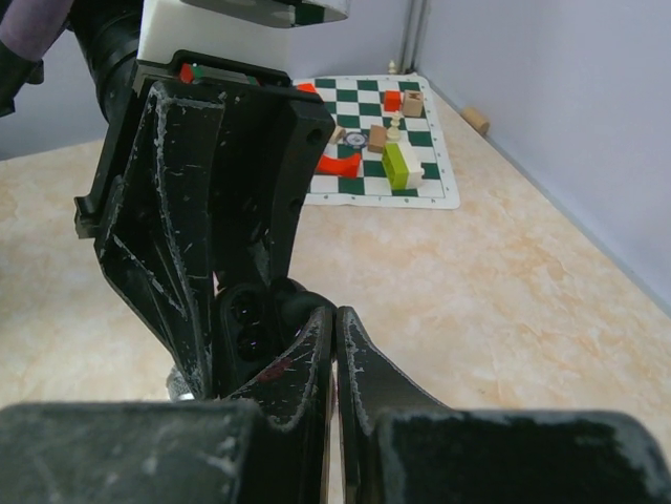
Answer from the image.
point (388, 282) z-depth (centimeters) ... 53.3
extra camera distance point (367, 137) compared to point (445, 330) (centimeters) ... 20.6
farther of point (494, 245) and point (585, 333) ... point (494, 245)
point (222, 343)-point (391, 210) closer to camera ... point (222, 343)
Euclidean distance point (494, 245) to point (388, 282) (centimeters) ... 15.7
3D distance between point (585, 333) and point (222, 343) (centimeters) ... 46.5
